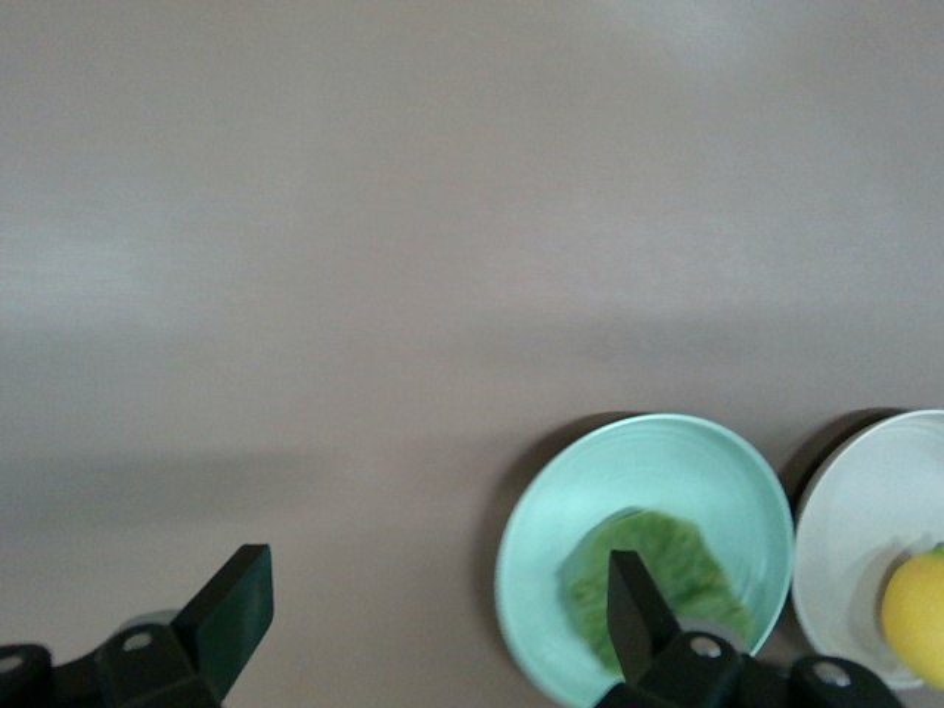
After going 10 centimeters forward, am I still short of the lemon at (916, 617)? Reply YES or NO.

YES

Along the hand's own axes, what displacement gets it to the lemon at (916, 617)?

291 millimeters to the right, 119 millimeters down and 189 millimeters forward

